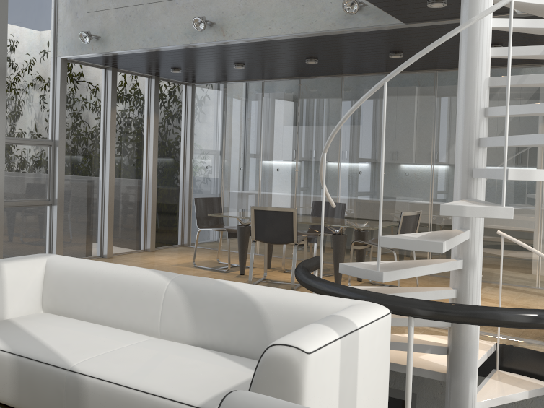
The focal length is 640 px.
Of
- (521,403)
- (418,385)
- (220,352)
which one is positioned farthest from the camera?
(418,385)

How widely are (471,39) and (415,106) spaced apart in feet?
14.5

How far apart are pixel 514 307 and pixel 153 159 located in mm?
5531

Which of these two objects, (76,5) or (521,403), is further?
(76,5)

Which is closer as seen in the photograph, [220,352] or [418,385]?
[220,352]

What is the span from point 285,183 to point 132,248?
251 centimetres

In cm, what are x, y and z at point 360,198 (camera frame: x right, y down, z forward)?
(123, -8, 900)

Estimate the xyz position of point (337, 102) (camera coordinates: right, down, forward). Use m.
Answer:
(0.93, -1.46, 9.16)

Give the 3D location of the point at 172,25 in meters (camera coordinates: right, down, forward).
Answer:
(-1.12, -2.01, 7.12)

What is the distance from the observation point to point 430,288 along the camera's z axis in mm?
4297

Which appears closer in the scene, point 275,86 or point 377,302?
point 377,302

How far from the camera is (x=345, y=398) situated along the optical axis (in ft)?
8.93

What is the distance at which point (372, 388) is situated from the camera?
2.99m

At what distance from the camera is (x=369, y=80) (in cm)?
886

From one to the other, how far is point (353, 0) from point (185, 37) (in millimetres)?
2122

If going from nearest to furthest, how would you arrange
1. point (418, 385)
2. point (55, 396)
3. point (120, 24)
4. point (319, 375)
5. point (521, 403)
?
point (319, 375)
point (55, 396)
point (521, 403)
point (418, 385)
point (120, 24)

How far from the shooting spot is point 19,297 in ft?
13.3

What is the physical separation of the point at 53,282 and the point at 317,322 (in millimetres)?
2111

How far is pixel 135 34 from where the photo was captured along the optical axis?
7.41 metres

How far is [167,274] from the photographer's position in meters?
3.82

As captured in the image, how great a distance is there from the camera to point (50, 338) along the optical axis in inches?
138

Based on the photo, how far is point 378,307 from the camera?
3.12 m

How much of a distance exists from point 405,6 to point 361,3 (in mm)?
737
